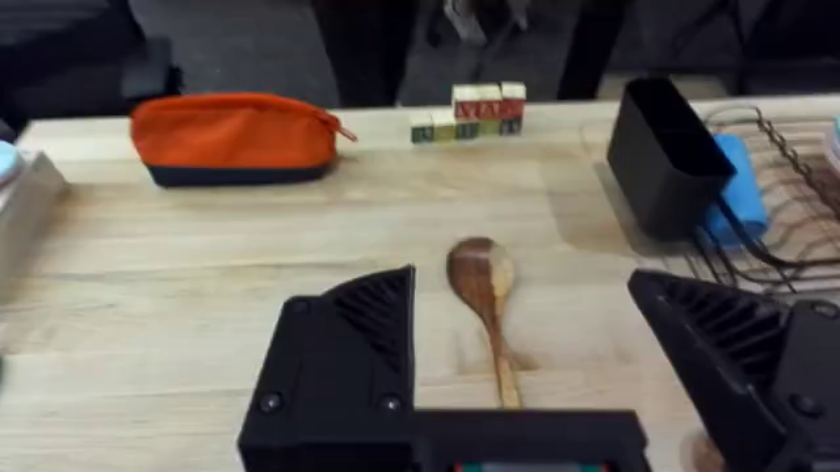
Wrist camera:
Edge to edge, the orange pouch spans 10.6 centimetres.
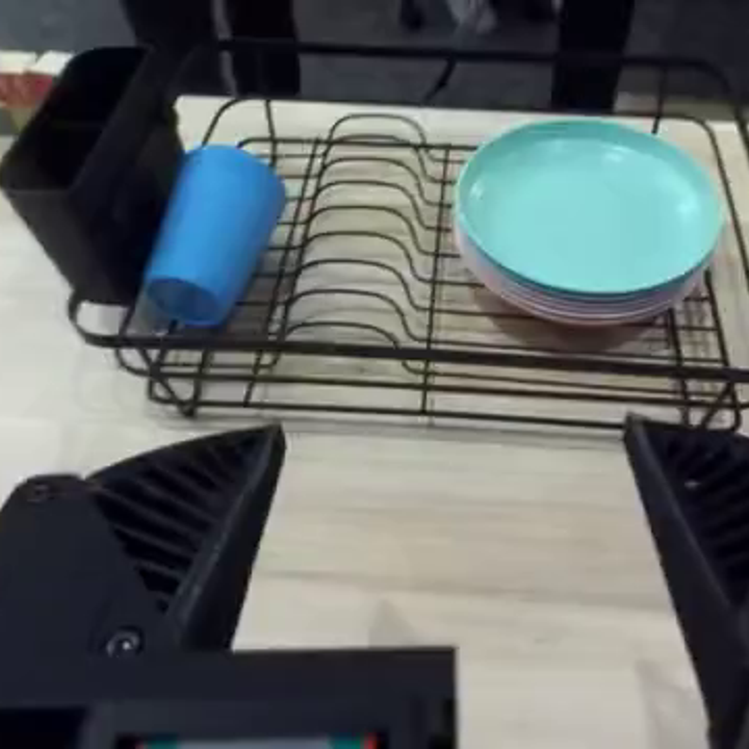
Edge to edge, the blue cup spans 6.0 centimetres.
